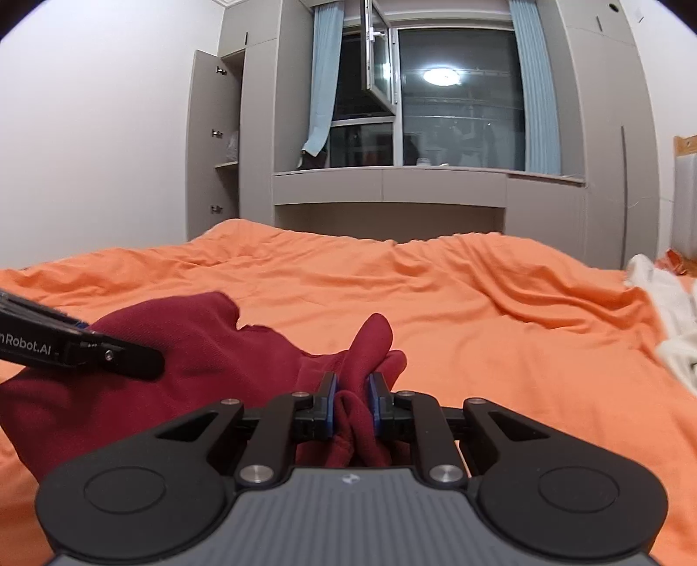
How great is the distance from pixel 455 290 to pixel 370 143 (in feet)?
6.765

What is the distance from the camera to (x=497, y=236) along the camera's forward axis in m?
0.778

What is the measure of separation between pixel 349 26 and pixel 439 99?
0.995m

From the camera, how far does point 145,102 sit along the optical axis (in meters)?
1.360

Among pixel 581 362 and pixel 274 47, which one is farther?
pixel 274 47

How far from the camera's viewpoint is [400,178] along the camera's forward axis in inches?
64.78

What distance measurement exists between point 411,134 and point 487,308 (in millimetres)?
2134

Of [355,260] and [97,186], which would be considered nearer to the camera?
[355,260]

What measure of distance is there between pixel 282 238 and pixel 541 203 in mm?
1308

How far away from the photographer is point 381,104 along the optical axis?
1.925m

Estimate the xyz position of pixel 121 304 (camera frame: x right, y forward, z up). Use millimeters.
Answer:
(-571, 650, -9)

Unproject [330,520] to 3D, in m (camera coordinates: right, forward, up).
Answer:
(-0.003, 0.043, -0.035)

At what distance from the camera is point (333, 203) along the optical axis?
1957mm

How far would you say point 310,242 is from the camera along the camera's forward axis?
1.172 metres

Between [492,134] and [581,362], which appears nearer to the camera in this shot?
[581,362]

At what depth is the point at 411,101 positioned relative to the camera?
2.239 meters

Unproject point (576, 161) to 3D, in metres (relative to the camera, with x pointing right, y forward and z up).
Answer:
(1.294, 1.405, 0.811)

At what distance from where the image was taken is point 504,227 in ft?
5.049

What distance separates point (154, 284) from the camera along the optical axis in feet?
2.729

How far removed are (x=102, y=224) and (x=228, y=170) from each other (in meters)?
1.091

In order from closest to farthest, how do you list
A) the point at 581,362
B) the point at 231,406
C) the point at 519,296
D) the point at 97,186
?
the point at 231,406
the point at 581,362
the point at 519,296
the point at 97,186

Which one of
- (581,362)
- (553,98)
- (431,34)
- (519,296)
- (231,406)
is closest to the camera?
(231,406)

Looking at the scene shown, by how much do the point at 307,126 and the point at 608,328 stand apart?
89.92 inches
